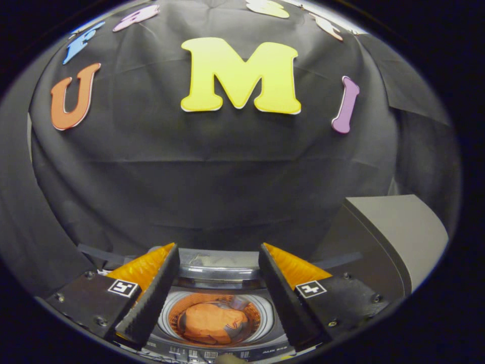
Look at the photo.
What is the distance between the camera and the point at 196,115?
41.5 cm
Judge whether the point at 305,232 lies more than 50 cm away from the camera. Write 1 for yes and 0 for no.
1
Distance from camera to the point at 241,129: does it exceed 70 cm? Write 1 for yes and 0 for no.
0
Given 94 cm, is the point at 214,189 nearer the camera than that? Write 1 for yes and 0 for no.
1
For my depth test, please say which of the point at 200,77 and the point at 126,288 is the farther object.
The point at 200,77
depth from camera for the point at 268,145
50.4 cm
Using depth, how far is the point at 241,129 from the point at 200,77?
21.6 cm
